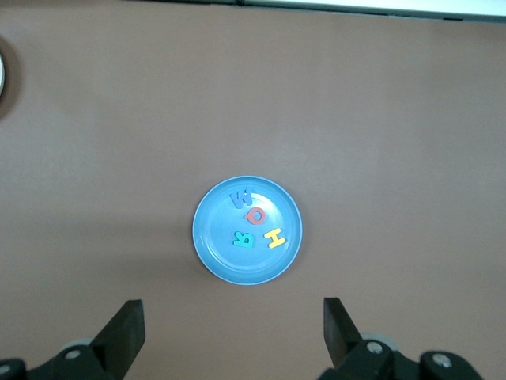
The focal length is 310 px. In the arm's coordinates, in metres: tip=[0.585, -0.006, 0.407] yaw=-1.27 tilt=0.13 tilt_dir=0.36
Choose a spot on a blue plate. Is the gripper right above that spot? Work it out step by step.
Blue plate: at (247, 221)
Going straight down, the gripper lands at: (248, 226)
Gap right in the picture ≈ -0.003 m
Gap up in the picture ≈ 0.009 m
Picture right, in the arm's axes = (cos(yaw), sin(yaw)) = (cos(-1.27), sin(-1.27)) = (0.296, -0.955)
Picture up, in the arm's axes = (-sin(yaw), cos(yaw)) = (0.955, 0.296)
Move = gap right × picture right + gap up × picture up = -0.003 × (0.296, -0.955) + 0.009 × (0.955, 0.296) = (0.008, 0.006) m
New position = tip + move = (0.585, -0.006) + (0.008, 0.006) = (0.593, 0.000) m
Distance to move = √(0.008² + 0.006²) = 0.010 m
Lined up (within 0.02 m)? 0.010 < 0.02, so yes
